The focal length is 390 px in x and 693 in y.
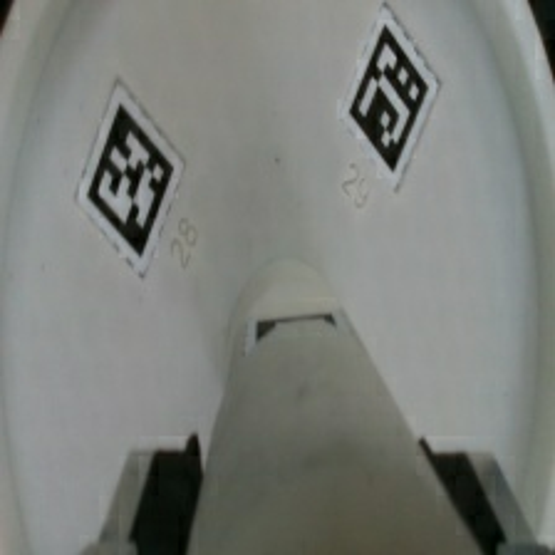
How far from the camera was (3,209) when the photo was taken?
126 mm

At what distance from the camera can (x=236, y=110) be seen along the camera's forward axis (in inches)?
5.26

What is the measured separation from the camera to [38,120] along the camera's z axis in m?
0.127

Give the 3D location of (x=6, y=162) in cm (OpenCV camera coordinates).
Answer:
(-8.8, -2.0, 12.5)

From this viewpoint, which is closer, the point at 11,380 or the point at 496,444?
the point at 11,380

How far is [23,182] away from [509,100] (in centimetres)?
16.6

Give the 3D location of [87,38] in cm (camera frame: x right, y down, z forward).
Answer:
(-6.3, -4.3, 12.7)

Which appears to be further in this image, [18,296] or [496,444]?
[496,444]

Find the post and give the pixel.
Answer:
(310, 372)

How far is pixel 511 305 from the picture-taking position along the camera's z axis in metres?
0.147

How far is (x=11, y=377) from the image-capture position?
0.432ft

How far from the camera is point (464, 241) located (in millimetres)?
144

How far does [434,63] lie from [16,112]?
0.139 metres

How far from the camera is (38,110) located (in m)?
0.127

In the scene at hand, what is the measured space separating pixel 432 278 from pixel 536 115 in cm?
4.7

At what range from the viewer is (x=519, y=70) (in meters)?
0.136

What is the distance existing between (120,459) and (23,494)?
33mm
